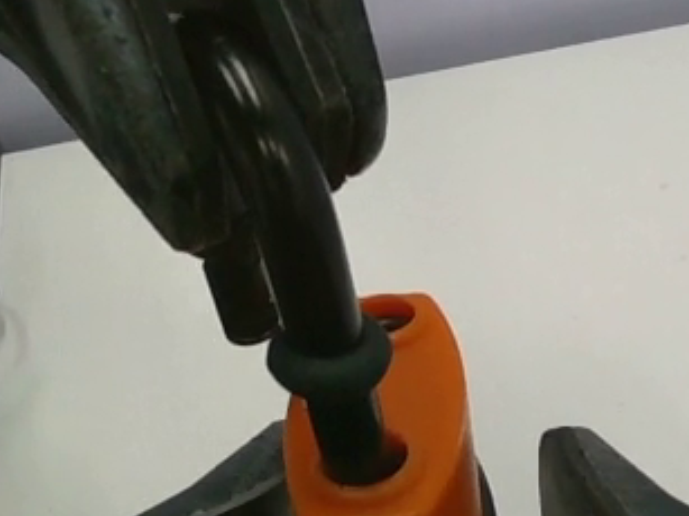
### From where this photo was taken, how far away is the surface at column 366, row 102? Use a full sentence.
In camera coordinates, the surface at column 366, row 102 has a depth of 7.8 cm.

### Along the viewing direction, how far away is the surface at column 557, row 182? Use a full sentence.
In camera coordinates, the surface at column 557, row 182 has a depth of 61.6 cm.

### Are the camera and the surface at column 106, row 342 more than 33 cm apart? True or false?
true

### The surface at column 104, row 440 further away than the surface at column 398, row 458? True or false?
true

### Which object, the surface at column 84, row 104 or the surface at column 672, row 272, has more distance to the camera? Use a full sentence.
Checking the surface at column 84, row 104 against the surface at column 672, row 272, the farther from the camera turns out to be the surface at column 672, row 272.

### How far from the surface at column 104, row 440 is the surface at column 366, row 102? Use a full sentence.
The segment joining the surface at column 366, row 102 and the surface at column 104, row 440 has a length of 45.4 cm.

